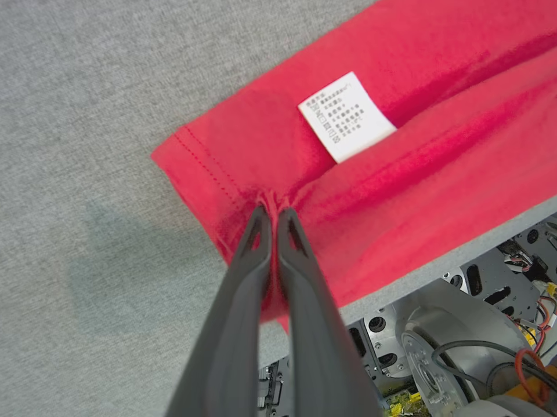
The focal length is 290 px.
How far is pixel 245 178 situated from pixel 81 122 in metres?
0.072

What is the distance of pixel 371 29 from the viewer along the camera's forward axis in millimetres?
129

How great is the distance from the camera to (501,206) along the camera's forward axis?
0.167 metres

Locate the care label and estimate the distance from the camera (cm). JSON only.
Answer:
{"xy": [346, 115], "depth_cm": 12.9}

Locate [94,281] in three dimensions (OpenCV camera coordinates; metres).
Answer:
(-0.088, 0.035, 0.132)

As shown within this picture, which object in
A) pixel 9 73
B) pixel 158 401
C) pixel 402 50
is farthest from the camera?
pixel 158 401

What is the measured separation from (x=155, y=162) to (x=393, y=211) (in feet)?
0.380

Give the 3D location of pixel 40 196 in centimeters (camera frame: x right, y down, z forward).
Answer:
(-10.3, -0.5, 11.5)

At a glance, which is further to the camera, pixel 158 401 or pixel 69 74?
pixel 158 401

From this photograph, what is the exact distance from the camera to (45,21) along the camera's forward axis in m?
0.099

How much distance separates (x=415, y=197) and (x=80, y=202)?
0.159 metres

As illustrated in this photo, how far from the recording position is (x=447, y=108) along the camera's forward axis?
0.449 ft

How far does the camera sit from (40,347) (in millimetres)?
135

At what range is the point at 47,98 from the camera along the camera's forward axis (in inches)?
4.18

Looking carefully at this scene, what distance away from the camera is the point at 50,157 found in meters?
0.112

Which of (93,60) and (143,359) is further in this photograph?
(143,359)

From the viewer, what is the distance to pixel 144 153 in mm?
121

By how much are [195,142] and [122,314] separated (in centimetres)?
9.6
